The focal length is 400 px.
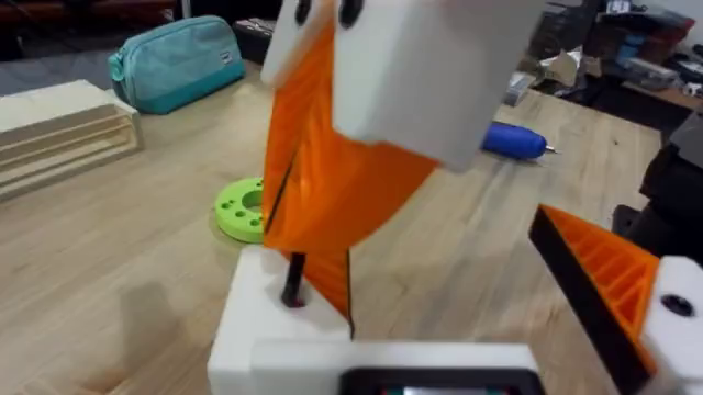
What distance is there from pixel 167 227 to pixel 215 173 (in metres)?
0.100

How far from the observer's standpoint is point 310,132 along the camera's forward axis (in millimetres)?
131

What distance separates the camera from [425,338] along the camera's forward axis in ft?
1.088

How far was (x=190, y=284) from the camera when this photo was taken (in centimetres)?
33.9

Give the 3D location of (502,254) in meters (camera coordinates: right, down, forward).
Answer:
(0.166, 0.057, 0.431)

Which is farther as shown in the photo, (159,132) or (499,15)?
(159,132)

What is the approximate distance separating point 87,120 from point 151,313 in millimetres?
257

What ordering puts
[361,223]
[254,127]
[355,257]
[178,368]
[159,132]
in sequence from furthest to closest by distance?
[254,127], [159,132], [355,257], [178,368], [361,223]

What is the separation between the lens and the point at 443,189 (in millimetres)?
516

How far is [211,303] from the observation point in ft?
1.073

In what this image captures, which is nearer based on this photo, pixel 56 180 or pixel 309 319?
pixel 309 319

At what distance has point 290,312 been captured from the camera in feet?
0.370

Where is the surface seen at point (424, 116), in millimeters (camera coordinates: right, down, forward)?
(19, -22, 102)

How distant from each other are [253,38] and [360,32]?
0.705 metres

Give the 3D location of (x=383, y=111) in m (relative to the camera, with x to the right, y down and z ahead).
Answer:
(0.009, -0.022, 0.096)

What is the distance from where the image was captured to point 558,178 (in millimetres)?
587

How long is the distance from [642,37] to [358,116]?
75.07 inches

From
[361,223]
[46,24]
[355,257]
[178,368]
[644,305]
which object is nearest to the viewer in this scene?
[644,305]

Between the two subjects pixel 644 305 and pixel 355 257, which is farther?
pixel 355 257

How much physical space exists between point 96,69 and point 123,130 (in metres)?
1.144

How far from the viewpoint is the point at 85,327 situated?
0.294 m

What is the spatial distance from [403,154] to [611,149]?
73.8cm

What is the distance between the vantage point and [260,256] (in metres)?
0.132
